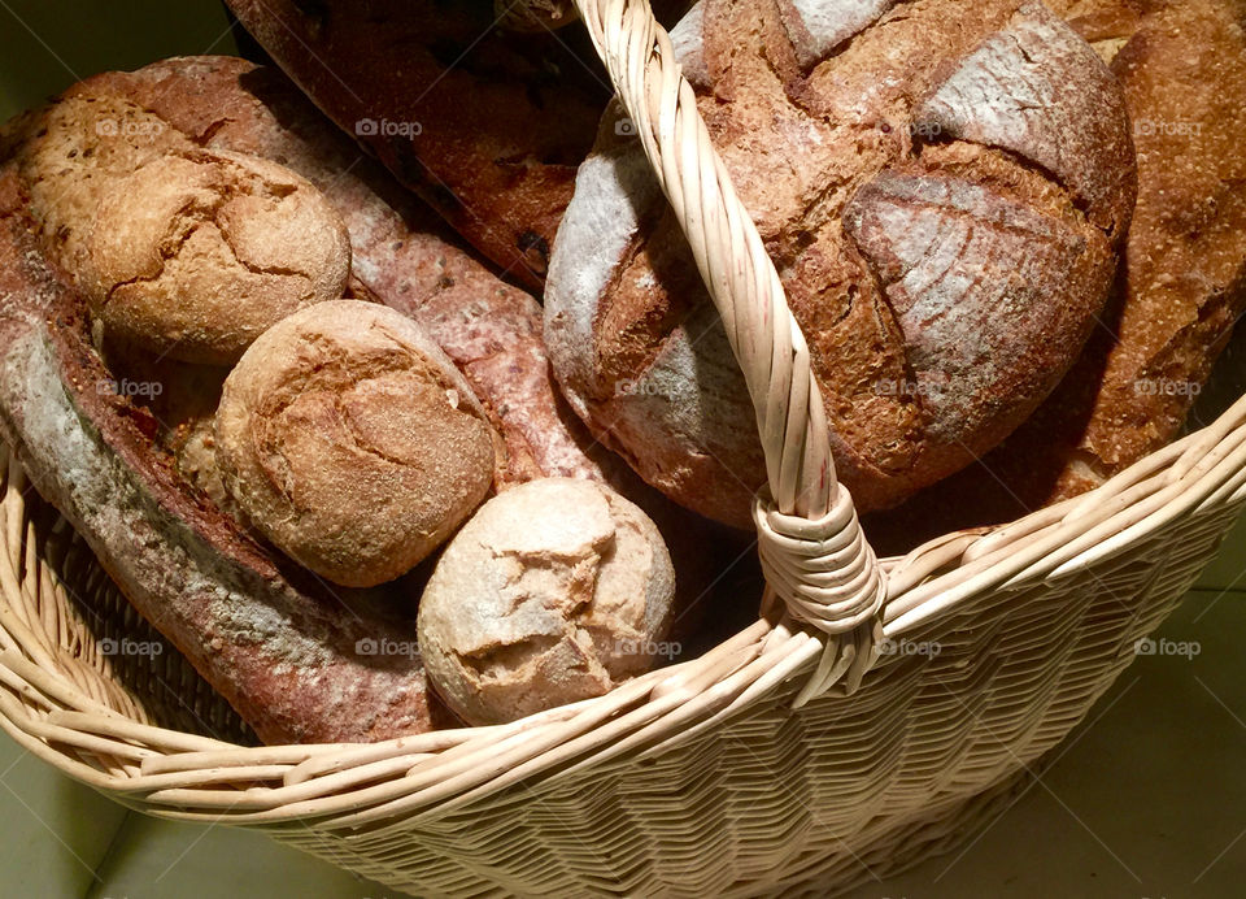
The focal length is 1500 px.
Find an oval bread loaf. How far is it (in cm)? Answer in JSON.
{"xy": [545, 600], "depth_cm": 46.1}
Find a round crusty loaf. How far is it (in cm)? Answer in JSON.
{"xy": [177, 230], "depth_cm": 50.8}
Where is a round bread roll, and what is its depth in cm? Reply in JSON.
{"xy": [353, 441], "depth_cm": 48.1}
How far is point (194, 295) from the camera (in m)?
0.506
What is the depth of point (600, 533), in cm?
46.9
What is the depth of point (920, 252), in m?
0.455
